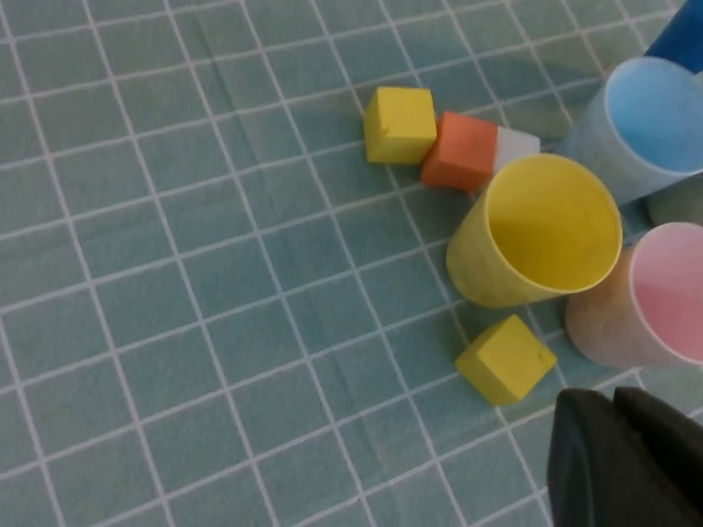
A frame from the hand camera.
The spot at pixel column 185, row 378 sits 36.4 centimetres from the camera.
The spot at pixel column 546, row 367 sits 37.4 centimetres from the camera.
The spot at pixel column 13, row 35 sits 40.6 centimetres from the camera.
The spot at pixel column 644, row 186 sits 39.0 centimetres from the camera.
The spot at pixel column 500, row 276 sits 35.1 centimetres from the camera.
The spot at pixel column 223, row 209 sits 39.9 centimetres from the camera.
